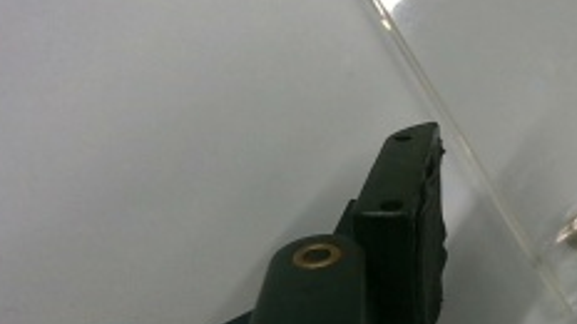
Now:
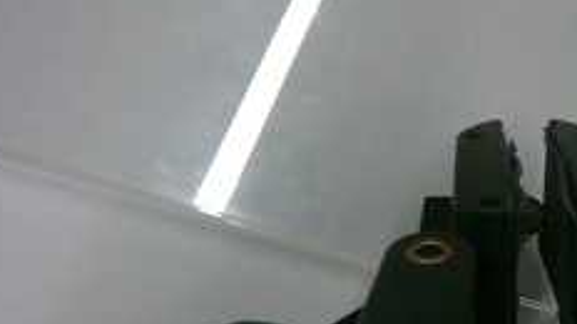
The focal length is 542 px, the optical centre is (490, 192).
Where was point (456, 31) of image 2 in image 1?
out of view
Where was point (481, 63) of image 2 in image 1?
out of view
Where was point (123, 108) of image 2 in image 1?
out of view
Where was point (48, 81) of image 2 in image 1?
out of view
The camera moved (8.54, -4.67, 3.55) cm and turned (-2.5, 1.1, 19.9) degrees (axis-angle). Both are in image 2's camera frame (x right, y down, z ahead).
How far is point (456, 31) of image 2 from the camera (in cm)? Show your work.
Match in image 1: out of view, so can't triangulate
Estimated depth ≈ 13.4 cm
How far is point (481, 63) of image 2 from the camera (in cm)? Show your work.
Match in image 1: out of view, so can't triangulate
Estimated depth ≈ 13.1 cm
